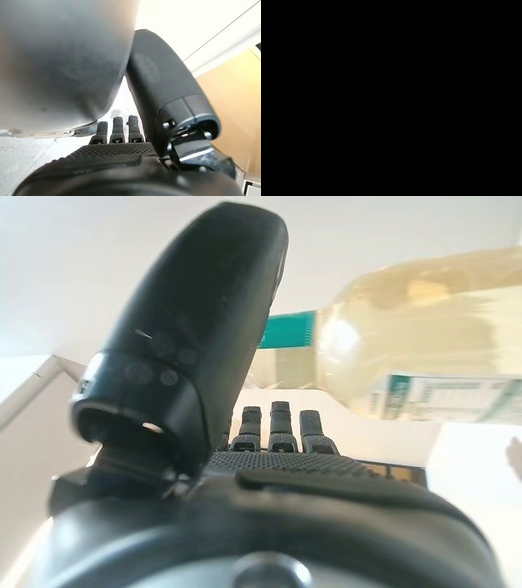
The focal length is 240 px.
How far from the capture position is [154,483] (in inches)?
2.01

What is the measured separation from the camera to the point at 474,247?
20.5 centimetres
